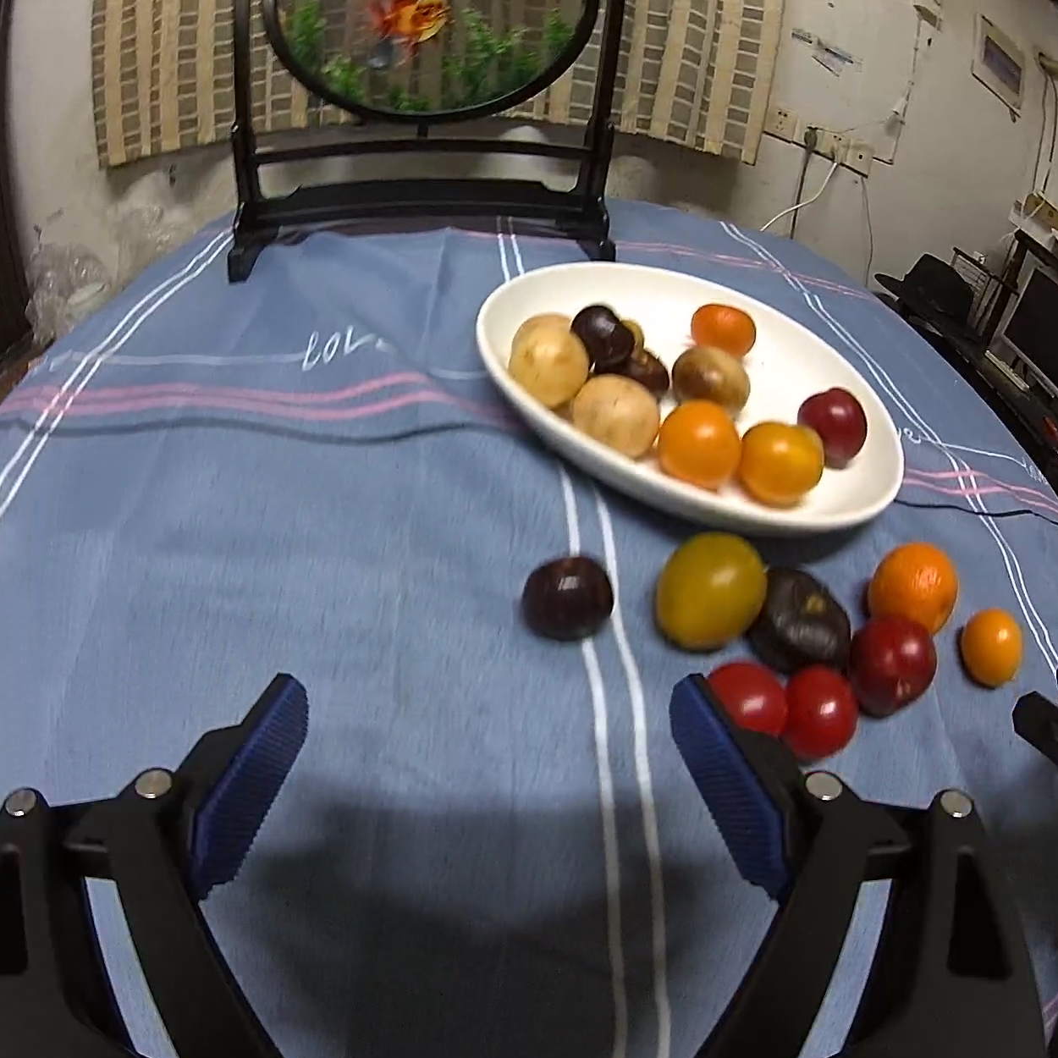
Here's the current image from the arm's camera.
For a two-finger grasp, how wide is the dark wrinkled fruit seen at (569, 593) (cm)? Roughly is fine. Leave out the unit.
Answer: 3
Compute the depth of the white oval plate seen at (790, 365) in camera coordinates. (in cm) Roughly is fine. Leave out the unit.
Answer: 31
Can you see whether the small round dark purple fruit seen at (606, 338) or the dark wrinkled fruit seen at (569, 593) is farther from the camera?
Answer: small round dark purple fruit
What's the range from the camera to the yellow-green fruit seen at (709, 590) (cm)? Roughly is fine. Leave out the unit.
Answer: 16
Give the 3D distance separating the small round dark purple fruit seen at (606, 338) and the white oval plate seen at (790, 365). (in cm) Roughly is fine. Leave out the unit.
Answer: 18
